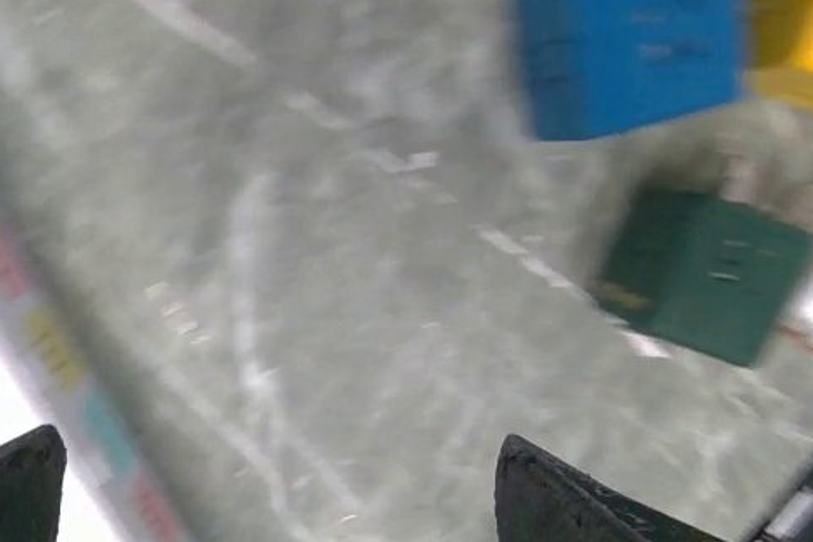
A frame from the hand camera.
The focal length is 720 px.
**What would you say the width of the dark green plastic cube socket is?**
Approx. 7.0 cm.

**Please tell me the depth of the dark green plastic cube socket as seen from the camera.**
Approx. 27.2 cm.

